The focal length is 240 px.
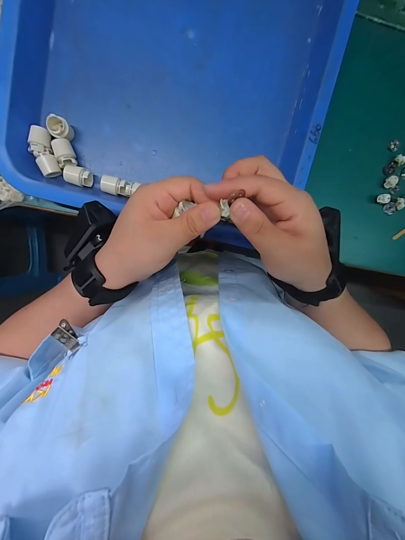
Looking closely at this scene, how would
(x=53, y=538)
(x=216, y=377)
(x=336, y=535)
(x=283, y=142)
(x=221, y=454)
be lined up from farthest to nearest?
(x=283, y=142)
(x=216, y=377)
(x=221, y=454)
(x=336, y=535)
(x=53, y=538)

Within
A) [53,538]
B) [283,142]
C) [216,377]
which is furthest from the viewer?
[283,142]

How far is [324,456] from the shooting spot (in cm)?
13.8

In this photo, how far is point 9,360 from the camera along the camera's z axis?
23.7 cm

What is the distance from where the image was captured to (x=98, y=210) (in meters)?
0.230

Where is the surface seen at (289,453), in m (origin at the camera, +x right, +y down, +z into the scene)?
(0.052, 0.111, 0.142)

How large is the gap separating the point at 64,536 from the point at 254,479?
0.102m

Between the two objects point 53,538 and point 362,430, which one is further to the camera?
point 362,430

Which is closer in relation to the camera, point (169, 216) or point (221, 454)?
point (221, 454)

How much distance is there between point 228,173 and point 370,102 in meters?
0.294

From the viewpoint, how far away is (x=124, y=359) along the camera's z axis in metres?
0.175

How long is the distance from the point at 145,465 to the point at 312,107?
36.2 centimetres

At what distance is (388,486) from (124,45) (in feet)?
1.467

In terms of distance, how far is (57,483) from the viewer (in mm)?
133

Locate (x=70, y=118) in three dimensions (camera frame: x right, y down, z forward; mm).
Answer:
(-155, -177, 278)

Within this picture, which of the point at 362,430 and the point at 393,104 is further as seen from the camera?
the point at 393,104

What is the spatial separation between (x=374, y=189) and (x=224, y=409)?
346mm

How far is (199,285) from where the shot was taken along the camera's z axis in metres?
0.294

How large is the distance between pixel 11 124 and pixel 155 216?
0.666 ft

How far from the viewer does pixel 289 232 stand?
185 millimetres

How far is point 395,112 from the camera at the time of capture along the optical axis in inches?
12.65

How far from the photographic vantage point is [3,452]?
0.146 meters

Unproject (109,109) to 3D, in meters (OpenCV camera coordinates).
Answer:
(-0.109, -0.188, 0.278)
